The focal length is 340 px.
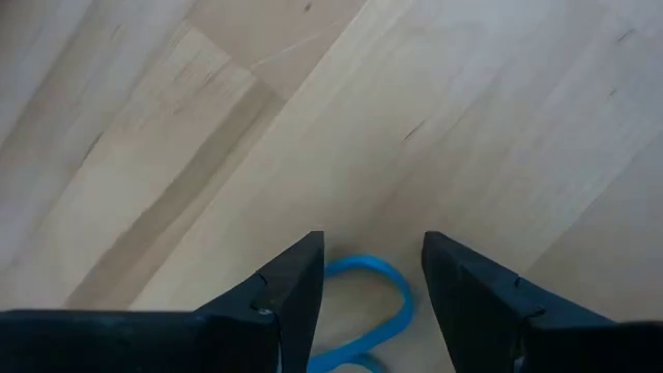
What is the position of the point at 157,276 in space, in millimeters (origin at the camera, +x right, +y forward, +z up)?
(-61, 115, -30)

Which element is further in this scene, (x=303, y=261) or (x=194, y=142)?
(x=194, y=142)

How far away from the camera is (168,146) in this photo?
11.1cm

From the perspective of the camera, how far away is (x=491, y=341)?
6.1 cm

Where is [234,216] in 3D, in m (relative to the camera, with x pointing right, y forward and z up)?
(-0.033, 0.110, -0.009)

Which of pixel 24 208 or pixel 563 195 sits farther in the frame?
pixel 24 208

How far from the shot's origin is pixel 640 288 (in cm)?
9.5

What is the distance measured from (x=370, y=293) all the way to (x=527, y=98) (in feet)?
0.245

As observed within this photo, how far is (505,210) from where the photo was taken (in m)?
0.099

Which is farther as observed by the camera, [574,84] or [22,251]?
[22,251]

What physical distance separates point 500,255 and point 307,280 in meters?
0.061

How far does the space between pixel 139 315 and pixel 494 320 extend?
2.31 inches

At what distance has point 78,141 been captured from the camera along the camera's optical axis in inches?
4.52

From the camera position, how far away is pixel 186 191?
11.1 centimetres

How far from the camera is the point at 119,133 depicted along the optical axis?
0.113 meters

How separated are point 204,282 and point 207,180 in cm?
3.4

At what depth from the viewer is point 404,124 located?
10.1 centimetres
